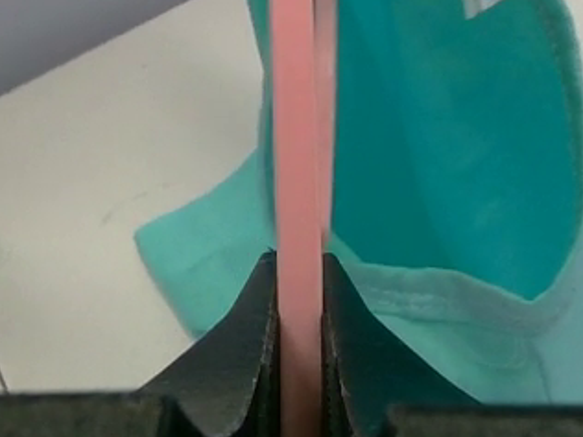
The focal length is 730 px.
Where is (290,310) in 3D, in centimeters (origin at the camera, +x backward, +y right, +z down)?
(-10.9, 0.0, 1.4)

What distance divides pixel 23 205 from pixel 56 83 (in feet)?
0.60

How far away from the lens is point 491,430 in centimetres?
3.4

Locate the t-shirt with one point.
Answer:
(480, 135)

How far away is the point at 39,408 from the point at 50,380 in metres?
0.49

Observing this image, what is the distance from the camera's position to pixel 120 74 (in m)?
0.74

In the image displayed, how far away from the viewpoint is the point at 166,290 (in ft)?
1.72

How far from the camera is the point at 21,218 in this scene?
61.6 centimetres

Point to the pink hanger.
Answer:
[296,80]

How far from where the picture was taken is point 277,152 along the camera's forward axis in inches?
4.30

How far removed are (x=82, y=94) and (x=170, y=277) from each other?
288mm

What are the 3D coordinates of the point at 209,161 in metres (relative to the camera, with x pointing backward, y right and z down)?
(-0.614, -0.069, -0.049)

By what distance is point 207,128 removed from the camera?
0.65m

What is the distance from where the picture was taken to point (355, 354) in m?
0.09

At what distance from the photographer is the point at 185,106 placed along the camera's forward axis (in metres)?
0.68

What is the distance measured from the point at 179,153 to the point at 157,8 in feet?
1.00
